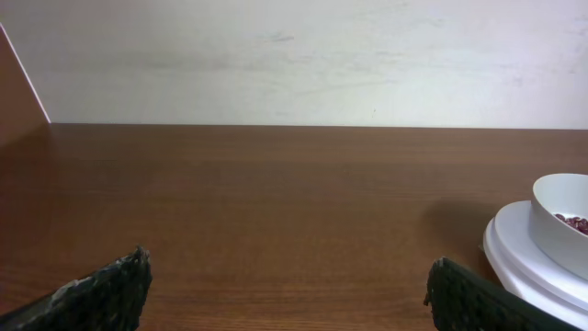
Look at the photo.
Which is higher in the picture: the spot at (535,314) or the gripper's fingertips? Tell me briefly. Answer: The gripper's fingertips are higher in the picture.
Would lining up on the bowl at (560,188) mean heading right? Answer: yes
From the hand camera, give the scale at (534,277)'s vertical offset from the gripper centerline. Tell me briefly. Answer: Looks like 12.7 centimeters down.
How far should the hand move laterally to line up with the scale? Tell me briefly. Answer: Should be 20.9 centimeters right.
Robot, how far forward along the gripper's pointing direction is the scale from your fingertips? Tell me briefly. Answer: Roughly 11.7 centimeters ahead of the tips.
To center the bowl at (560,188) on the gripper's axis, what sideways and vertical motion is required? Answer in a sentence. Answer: It's 27.4 centimeters right and 8.2 centimeters down.
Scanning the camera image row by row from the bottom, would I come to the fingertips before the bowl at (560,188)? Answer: Yes.
